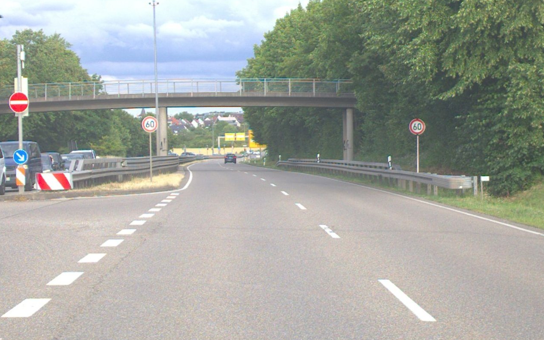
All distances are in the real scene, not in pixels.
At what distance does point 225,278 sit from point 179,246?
5557 millimetres

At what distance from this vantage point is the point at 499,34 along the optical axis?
153 feet

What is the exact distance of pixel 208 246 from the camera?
22.3m

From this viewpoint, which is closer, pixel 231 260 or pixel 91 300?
pixel 91 300

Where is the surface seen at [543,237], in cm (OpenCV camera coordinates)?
(460, 114, 2498)

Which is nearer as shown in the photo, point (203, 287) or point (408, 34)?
point (203, 287)

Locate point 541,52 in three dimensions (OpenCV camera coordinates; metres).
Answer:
(8.51, -3.71, 46.61)

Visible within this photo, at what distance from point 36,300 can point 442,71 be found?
34802mm

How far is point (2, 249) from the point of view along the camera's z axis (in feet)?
70.5

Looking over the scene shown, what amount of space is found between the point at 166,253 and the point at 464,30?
28.6 m

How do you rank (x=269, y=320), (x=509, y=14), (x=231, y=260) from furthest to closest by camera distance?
1. (x=509, y=14)
2. (x=231, y=260)
3. (x=269, y=320)

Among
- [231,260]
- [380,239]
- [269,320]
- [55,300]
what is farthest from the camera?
[380,239]

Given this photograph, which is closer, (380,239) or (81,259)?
(81,259)

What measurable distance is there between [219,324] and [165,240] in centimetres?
1127

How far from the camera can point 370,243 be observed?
2337 centimetres

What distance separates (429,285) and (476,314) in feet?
8.94

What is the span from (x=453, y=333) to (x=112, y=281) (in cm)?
552

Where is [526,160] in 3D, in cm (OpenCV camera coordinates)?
(823, -31, 4759)

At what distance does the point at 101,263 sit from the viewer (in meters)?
19.2

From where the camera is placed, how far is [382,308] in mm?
14042

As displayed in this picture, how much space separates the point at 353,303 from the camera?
47.6 ft

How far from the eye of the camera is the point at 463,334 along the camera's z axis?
479 inches

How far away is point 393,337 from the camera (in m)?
11.9
